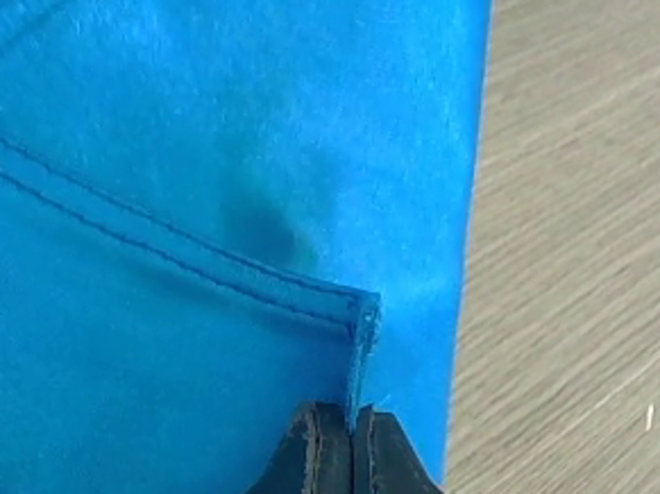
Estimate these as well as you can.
Of the point at column 44, row 23 and the point at column 314, row 214, the shallower in depth is the point at column 44, row 23.
Of the point at column 221, row 125 and the point at column 506, row 139, the shallower in depth is the point at column 221, row 125.
As far as I can tell, the point at column 266, row 37 is 15.2 cm from the camera.
The camera sees the point at column 175, row 438 at a depth of 14.9 cm.
The distance between the lens and the point at column 116, row 220 is 13.9 cm.
The Euclidean distance from the point at column 175, row 438 to the point at column 116, row 220 measures 3.8 cm.
